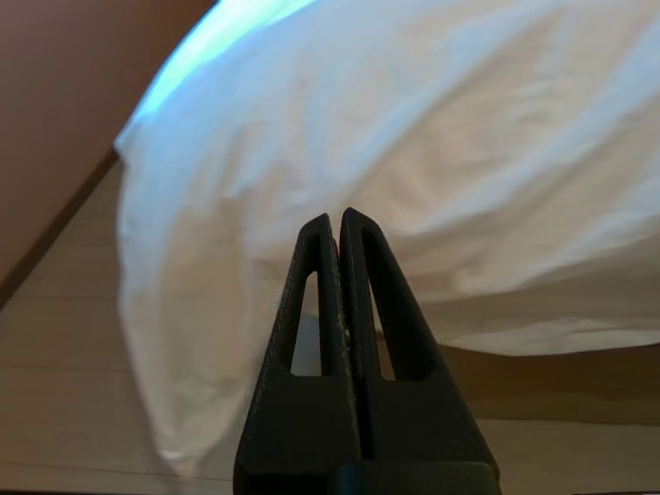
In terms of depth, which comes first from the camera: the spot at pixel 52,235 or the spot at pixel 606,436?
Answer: spot at pixel 606,436
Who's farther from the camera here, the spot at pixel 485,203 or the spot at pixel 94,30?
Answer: spot at pixel 94,30
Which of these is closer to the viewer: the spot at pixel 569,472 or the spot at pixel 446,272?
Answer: spot at pixel 446,272
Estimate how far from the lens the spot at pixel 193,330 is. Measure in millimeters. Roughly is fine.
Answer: 464
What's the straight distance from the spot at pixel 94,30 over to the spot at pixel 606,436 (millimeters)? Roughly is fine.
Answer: 1691
